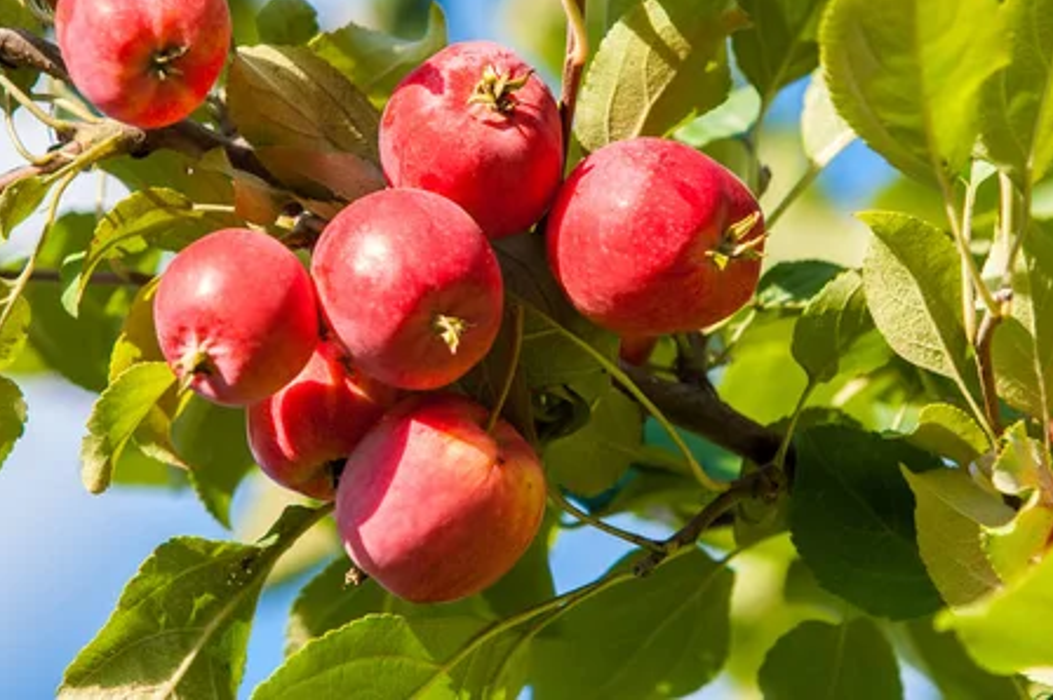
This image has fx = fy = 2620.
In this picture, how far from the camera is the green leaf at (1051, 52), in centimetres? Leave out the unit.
48.7

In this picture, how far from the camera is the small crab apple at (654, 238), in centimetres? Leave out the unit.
50.7

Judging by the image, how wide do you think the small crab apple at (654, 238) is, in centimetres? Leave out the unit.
3.8

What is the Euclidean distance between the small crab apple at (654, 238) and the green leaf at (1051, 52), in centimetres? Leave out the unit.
8.2

